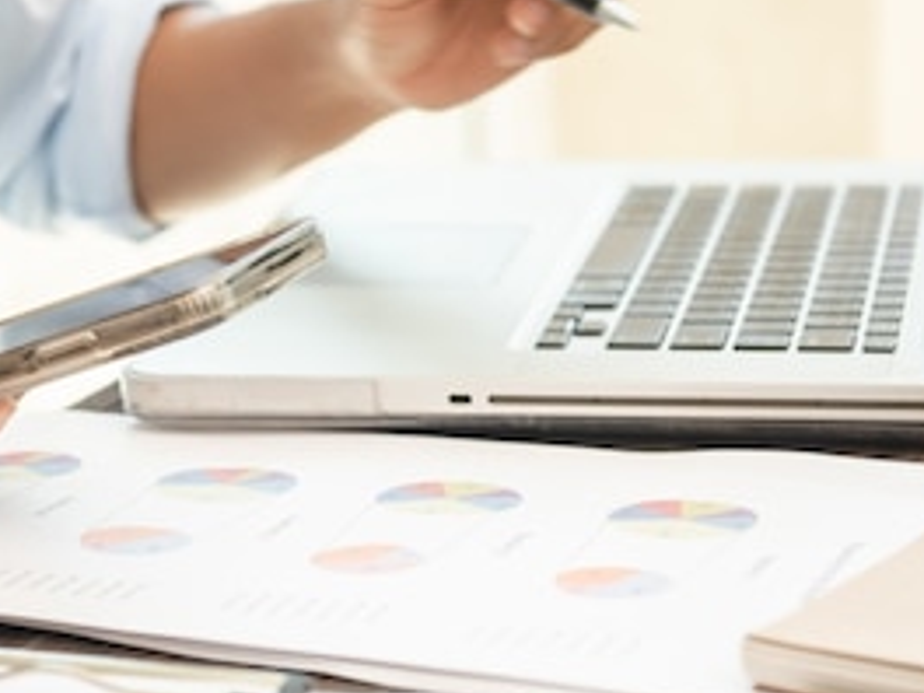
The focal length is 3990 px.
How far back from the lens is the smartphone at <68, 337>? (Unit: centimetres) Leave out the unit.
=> 94.6
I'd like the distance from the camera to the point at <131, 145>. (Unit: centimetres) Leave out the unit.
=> 143.3
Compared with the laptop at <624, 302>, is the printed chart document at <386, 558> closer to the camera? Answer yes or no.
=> yes
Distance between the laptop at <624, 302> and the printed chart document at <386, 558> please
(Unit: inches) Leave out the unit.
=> 7.6
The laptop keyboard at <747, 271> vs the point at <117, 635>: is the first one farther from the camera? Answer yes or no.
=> yes
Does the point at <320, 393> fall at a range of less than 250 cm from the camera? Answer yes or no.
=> yes
